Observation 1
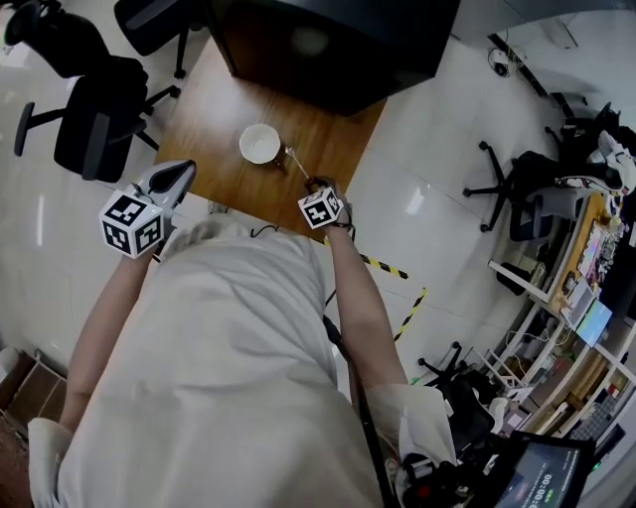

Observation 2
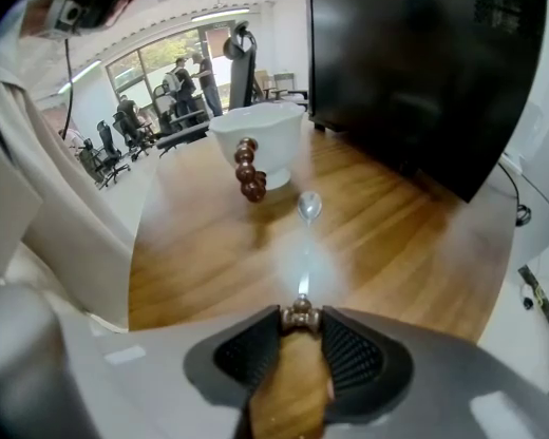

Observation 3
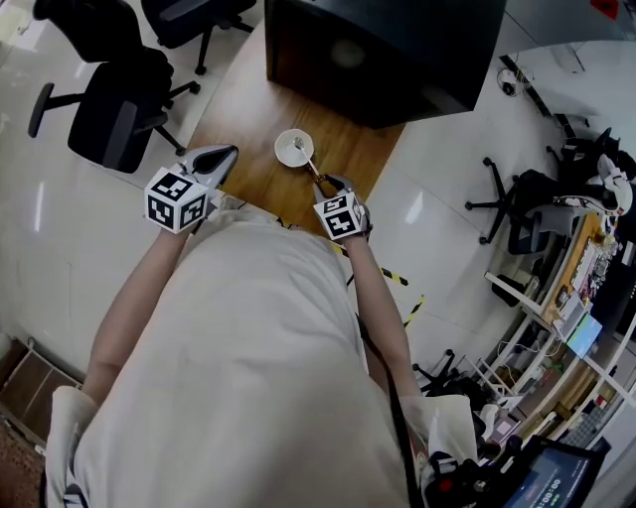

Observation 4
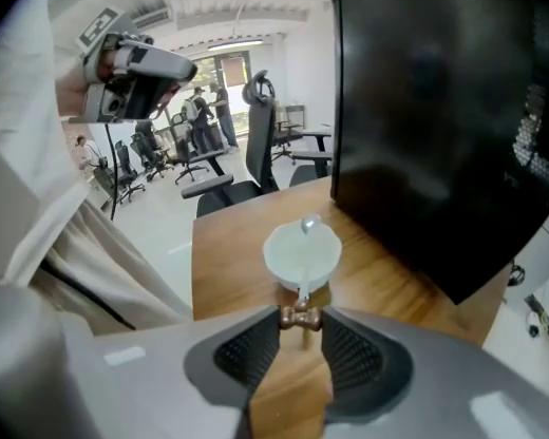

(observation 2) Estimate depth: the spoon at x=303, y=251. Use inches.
5.5
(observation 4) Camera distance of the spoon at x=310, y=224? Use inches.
9.4
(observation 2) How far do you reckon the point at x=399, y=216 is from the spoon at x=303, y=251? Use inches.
4.7
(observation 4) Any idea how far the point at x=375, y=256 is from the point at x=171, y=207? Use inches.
106.0
